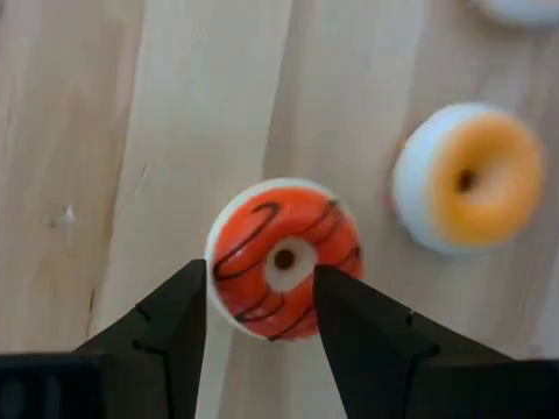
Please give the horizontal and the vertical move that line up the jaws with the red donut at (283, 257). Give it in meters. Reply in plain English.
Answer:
Correction is 0.006 m to the right and 0.002 m up.
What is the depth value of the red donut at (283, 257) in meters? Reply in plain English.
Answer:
The depth is 0.119 m.
